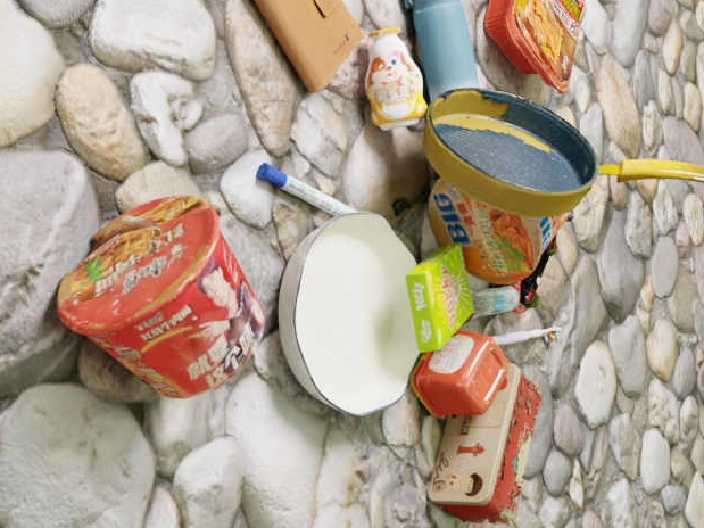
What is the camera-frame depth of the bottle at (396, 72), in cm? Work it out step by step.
Edge pixels: (383, 29), (402, 126)
True size across the line of sight ≈ 11.0 cm
Apparent size = √((402 - 383)² + (126 - 29)²) = 99 px
Focal length ≈ 1040 px
Distance = focal length × true size / apparent size = 1040 × 11.0 / 99 = 115.6 cm
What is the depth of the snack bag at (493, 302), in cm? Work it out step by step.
Edge pixels: (472, 303), (520, 298)
True size across the line of sight ≈ 5.9 cm
Apparent size = √((520 - 472)² + (303 - 298)²) = 48 px
Distance = focal length × true size / apparent size = 1040 × 5.9 / 48 = 127.8 cm
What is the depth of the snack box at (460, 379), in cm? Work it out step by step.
Edge pixels: (411, 376), (507, 376)
True size across the line of sight ≈ 10.7 cm
Apparent size = 507 - 411 = 96 px
Distance = focal length × true size / apparent size = 1040 × 10.7 / 96 = 115.9 cm
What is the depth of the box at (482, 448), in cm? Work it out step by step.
Edge pixels: (512, 364), (475, 522)
True size across the line of sight ≈ 18.5 cm
Apparent size = √((512 - 475)² + (522 - 364)²) = 162 px
Distance = focal length × true size / apparent size = 1040 × 18.5 / 162 = 118.8 cm
